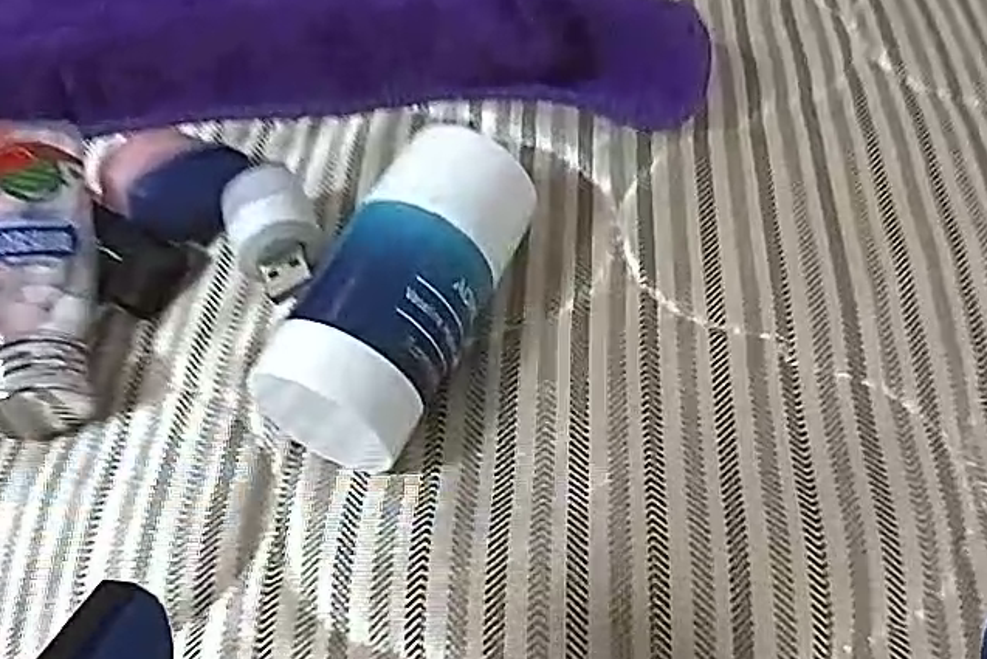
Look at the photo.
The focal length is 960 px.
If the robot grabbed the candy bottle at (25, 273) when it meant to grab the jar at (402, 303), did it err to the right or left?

left

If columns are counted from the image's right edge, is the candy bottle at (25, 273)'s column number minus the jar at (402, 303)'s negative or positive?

positive

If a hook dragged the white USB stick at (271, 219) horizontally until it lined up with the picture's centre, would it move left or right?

right

